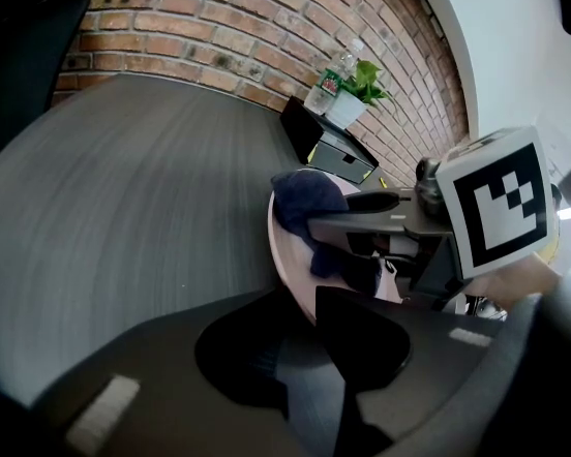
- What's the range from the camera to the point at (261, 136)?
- approximately 28.6 cm
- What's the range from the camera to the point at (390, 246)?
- approximately 10.1 cm
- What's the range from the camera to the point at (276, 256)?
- approximately 11.7 cm
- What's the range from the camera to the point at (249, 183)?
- approximately 19.5 cm
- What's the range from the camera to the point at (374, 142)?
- approximately 61.6 cm
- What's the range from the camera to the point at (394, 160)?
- approximately 74.8 cm
